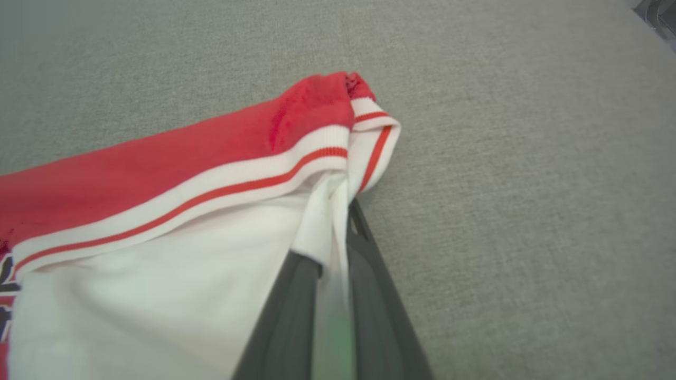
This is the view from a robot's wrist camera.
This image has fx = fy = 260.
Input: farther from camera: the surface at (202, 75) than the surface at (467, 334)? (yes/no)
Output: yes
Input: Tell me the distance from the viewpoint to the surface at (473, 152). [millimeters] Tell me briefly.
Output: Looks like 131 mm.
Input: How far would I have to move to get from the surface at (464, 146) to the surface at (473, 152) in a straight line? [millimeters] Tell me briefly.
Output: Around 5 mm, point to point.
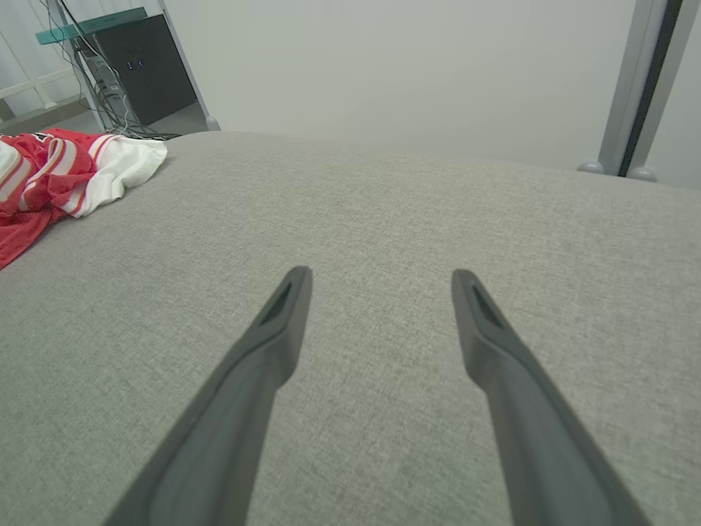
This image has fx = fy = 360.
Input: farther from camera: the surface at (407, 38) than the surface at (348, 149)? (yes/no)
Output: yes
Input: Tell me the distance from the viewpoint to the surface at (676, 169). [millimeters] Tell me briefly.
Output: Looks like 453 mm.
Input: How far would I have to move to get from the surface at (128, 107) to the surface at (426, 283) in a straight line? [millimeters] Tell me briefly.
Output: Around 2173 mm, point to point.
